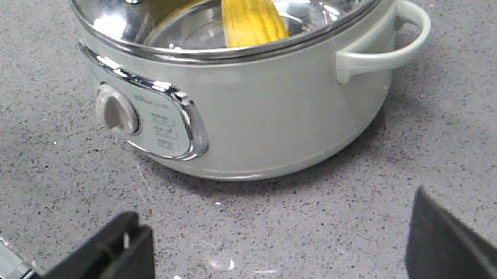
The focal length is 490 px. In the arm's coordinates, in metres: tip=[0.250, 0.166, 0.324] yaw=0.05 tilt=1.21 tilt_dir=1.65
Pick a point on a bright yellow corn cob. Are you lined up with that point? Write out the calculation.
Bright yellow corn cob: at (250, 11)
Going straight down, the gripper lands: below the image
Gap right in the image ≈ -0.026 m
Gap up in the image ≈ 0.277 m
Image right, in the arm's axes = (cos(yaw), sin(yaw)) = (cos(0.05), sin(0.05)) = (0.999, 0.050)
Image up, in the arm's axes = (-sin(yaw), cos(yaw)) = (-0.050, 0.999)
Move = gap right × image right + gap up × image up = -0.026 × (0.999, 0.050) + 0.277 × (-0.050, 0.999) = (-0.040, 0.275) m
Goal = tip + move = (0.250, 0.166) + (-0.040, 0.275) = (0.210, 0.441) m
Distance to move = √((-0.040)² + 0.275²) = 0.278 m
Lined up (within 0.02 m)? 0.278 ≥ 0.02, so no
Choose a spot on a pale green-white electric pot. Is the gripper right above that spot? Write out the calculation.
Pale green-white electric pot: at (250, 105)
Going straight down, the gripper lands: below the image
Gap right in the image ≈ -0.025 m
Gap up in the image ≈ 0.163 m
Image right, in the arm's axes = (cos(yaw), sin(yaw)) = (cos(0.05), sin(0.05)) = (0.999, 0.050)
Image up, in the arm's axes = (-sin(yaw), cos(yaw)) = (-0.050, 0.999)
Move = gap right × image right + gap up × image up = -0.025 × (0.999, 0.050) + 0.163 × (-0.050, 0.999) = (-0.033, 0.162) m
Goal = tip + move = (0.250, 0.166) + (-0.033, 0.162) = (0.217, 0.328) m
Distance to move = √((-0.033)² + 0.162²) = 0.165 m
Lined up (within 0.02 m)? 0.165 ≥ 0.02, so no
